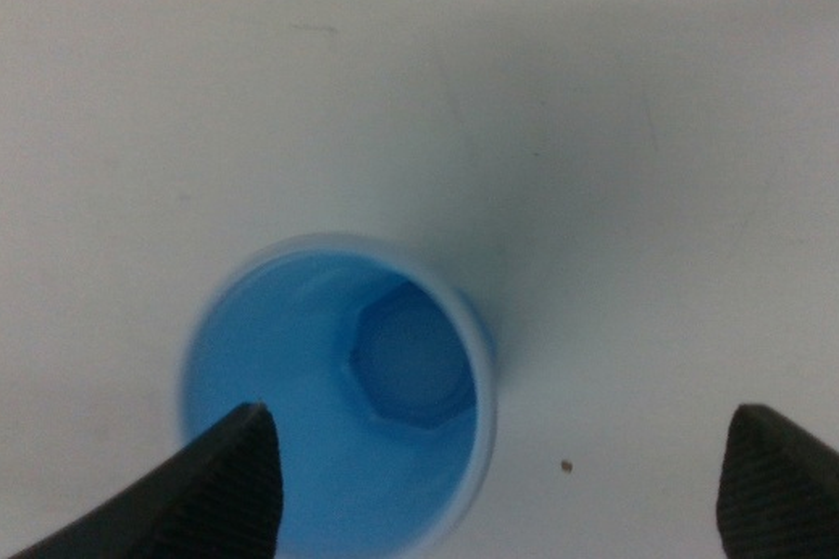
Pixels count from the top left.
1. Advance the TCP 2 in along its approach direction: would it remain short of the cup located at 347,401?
yes
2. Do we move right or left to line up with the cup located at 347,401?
left
